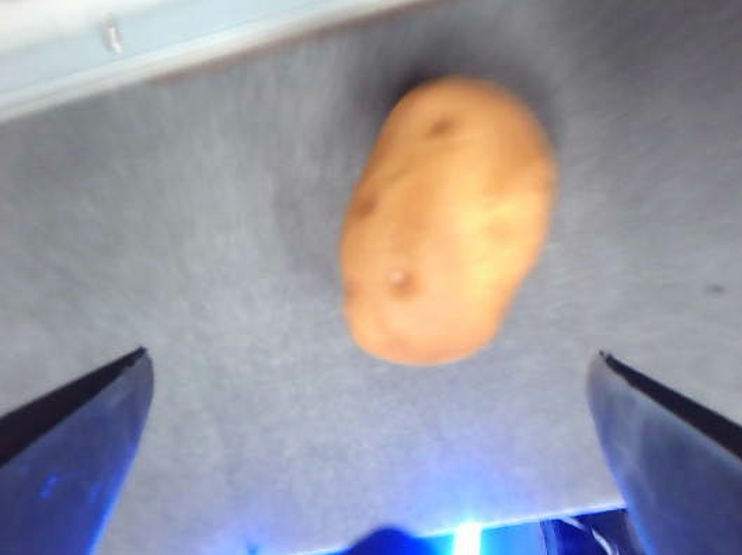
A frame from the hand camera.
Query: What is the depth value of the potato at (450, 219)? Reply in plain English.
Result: From the viewpoint of this photo, the potato at (450, 219) is 19.1cm away.
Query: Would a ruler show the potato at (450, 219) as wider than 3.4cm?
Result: Yes.
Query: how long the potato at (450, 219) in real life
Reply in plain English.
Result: The length of the potato at (450, 219) is about 9.3cm.
